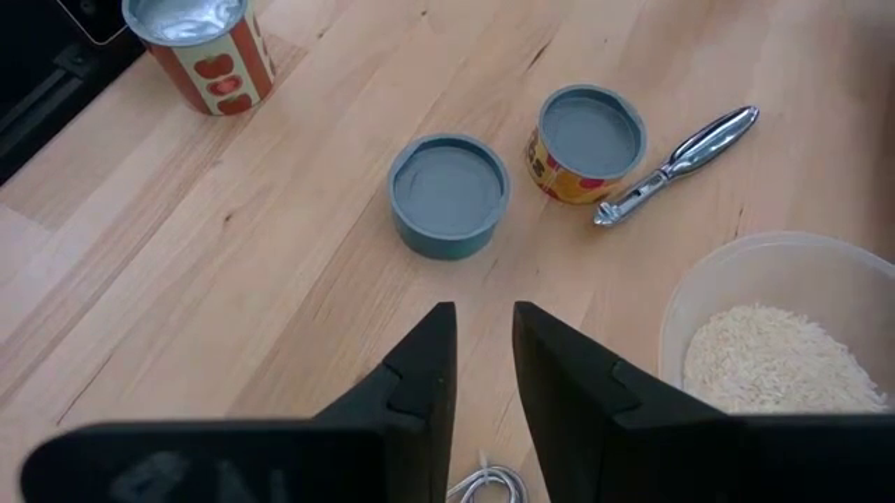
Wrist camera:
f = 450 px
[request] As viewed from the wrist camera, by how much is the can near column 585, row 148 above or below the gripper's line?
[reply] 0.8 inches up.
[request] distance camera the can near column 585, row 148
[A] 10.2 inches
[B] 6.0 inches
[reply] [A] 10.2 inches
